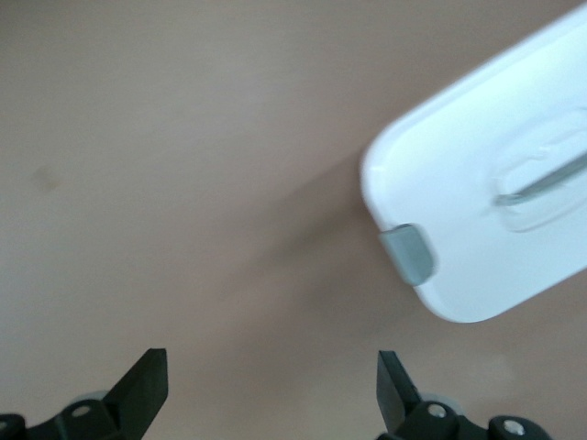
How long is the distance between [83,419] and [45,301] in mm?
457

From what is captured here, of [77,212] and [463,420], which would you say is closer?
[463,420]

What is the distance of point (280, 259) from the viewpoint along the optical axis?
0.47m

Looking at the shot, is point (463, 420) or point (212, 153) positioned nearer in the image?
point (463, 420)

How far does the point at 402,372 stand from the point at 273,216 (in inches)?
13.32

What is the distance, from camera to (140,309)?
47.5 cm

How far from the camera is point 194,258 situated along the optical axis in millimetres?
465

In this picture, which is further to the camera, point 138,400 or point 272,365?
point 272,365

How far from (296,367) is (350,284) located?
146 millimetres

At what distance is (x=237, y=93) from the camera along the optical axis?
0.43 meters

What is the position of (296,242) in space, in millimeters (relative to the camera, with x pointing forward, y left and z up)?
(461, 0, -24)

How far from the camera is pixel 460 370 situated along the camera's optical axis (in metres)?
0.48

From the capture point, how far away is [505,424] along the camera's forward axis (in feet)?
0.32

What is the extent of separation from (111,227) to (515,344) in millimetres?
541

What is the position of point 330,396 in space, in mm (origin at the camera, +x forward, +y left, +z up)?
(513, -50, -250)

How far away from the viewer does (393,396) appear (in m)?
0.12

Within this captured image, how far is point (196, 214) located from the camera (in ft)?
1.49

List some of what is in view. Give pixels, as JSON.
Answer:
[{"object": "box", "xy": [495, 202]}]
